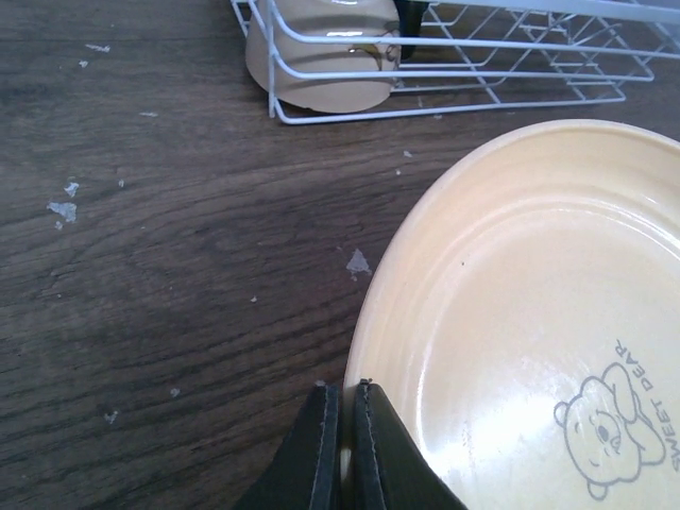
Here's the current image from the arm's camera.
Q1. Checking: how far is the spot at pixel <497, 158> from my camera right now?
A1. 12.3cm

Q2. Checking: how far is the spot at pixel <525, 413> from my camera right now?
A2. 12.6cm

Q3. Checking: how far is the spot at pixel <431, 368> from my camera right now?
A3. 12.1cm

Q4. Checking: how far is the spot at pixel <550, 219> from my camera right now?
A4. 14.5cm

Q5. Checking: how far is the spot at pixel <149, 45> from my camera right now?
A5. 30.2cm

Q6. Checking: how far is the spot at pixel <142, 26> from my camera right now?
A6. 31.2cm

